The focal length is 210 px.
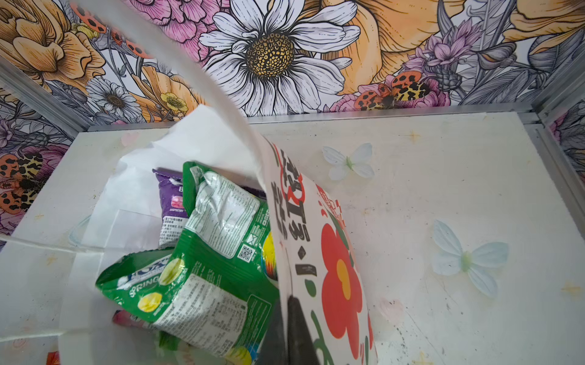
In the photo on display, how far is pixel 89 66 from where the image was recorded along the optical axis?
469mm

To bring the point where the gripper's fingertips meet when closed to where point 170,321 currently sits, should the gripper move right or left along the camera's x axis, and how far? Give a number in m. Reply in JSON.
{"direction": "left", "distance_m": 0.081}

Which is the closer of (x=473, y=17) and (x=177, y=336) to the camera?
(x=177, y=336)

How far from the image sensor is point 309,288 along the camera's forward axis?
107 mm

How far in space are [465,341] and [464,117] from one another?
39.1cm

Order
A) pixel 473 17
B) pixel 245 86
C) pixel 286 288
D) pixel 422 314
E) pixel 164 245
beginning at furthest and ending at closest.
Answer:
1. pixel 245 86
2. pixel 473 17
3. pixel 422 314
4. pixel 164 245
5. pixel 286 288

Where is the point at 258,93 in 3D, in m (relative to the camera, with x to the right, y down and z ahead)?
(-0.067, -0.223, 0.487)

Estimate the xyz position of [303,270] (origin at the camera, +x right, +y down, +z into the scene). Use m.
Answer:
(0.009, 0.038, 0.107)

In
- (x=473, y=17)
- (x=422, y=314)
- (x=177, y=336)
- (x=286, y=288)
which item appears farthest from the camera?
(x=473, y=17)

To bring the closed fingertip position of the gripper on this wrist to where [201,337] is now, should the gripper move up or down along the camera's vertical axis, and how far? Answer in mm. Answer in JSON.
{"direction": "down", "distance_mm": 51}

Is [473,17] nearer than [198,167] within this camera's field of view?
No

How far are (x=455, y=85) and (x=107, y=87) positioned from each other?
808 mm

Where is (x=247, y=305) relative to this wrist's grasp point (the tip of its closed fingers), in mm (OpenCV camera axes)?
(-31, 35, 73)

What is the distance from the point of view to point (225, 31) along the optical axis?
0.381 metres

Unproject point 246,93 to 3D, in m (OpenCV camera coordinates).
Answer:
(-0.097, -0.224, 0.490)

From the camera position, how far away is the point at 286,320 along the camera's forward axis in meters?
0.074

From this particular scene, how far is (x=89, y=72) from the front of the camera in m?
0.484

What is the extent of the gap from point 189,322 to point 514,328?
1.333ft

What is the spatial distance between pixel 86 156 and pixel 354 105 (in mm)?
718

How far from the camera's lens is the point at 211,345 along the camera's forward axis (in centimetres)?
15.7

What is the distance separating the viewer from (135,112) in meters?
0.580

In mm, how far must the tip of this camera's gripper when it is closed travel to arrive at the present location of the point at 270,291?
85

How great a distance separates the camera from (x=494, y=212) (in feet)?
1.119

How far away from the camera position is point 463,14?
32.8 cm

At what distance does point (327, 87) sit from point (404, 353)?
467 millimetres

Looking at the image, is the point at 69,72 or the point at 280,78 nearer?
the point at 280,78

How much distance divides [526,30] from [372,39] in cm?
24.2
